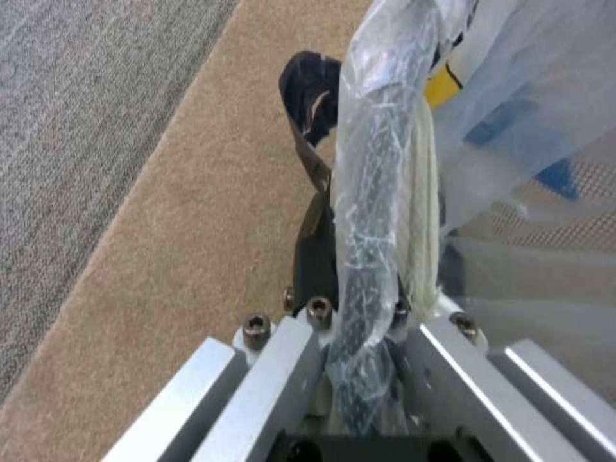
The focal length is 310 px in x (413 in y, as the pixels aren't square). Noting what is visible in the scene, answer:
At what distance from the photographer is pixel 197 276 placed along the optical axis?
338 mm

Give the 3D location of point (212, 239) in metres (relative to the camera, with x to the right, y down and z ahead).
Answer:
(-0.108, 0.005, 0.351)

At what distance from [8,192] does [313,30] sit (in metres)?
0.411

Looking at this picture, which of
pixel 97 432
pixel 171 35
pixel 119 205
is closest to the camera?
pixel 97 432

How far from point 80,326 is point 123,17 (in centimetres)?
33.3

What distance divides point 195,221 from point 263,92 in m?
0.154

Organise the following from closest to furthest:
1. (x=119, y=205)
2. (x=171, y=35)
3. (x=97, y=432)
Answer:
(x=97, y=432), (x=119, y=205), (x=171, y=35)

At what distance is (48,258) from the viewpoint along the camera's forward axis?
1.135ft

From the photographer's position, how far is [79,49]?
42.9 cm

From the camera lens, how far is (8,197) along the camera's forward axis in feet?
1.195

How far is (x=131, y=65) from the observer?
16.67 inches

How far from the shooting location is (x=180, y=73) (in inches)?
16.64

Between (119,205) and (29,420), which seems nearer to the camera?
(29,420)

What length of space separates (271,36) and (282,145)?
133 mm

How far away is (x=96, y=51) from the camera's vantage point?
1.406 ft

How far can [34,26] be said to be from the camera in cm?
43.7

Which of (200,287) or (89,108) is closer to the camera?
(200,287)

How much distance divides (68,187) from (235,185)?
20.2cm

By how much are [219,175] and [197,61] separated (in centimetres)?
14.7

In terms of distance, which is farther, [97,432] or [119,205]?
[119,205]

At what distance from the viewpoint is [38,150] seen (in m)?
0.383

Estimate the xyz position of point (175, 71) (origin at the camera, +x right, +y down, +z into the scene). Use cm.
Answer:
(-18.1, -16.5, 42.3)

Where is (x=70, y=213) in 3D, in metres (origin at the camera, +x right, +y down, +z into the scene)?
(-0.278, -0.017, 0.362)
